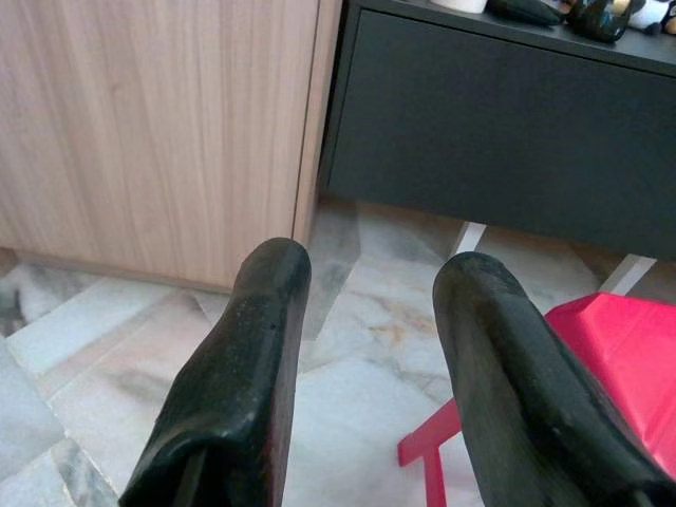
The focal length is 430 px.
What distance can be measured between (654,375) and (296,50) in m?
0.478

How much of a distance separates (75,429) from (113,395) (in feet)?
0.226

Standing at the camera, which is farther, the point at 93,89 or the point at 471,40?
the point at 471,40

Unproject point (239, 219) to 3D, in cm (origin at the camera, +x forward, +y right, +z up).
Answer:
(68.1, -16.1, 4.9)

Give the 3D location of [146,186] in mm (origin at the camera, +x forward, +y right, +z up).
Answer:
(653, -298, 98)

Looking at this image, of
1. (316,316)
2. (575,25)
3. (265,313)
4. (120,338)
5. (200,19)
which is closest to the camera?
(265,313)

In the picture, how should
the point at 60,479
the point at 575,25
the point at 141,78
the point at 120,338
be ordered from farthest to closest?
the point at 120,338 → the point at 575,25 → the point at 60,479 → the point at 141,78

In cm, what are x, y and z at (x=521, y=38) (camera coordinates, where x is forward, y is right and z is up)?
(62.7, 26.7, 31.2)

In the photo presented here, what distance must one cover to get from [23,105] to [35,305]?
1.323 ft

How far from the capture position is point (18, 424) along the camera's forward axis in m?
0.649

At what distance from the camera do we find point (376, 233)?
1141mm

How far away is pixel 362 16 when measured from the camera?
618mm

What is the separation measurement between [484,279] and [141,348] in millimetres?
809

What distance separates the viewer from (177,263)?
30.15 inches

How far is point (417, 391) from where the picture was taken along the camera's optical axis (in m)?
0.806

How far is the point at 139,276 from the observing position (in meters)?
0.828

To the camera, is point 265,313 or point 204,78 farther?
point 204,78

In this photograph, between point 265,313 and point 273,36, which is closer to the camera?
point 265,313

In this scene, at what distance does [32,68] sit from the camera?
21.35 inches

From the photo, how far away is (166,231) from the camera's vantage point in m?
0.715

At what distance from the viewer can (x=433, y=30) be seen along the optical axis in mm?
623

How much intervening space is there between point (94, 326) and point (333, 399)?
1.518ft

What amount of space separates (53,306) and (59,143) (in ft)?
1.162
